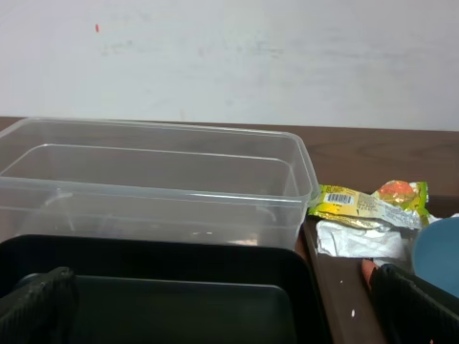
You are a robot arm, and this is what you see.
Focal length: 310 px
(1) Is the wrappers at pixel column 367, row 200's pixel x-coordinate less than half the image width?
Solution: No
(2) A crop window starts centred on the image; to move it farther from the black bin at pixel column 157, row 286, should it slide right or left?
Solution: Right
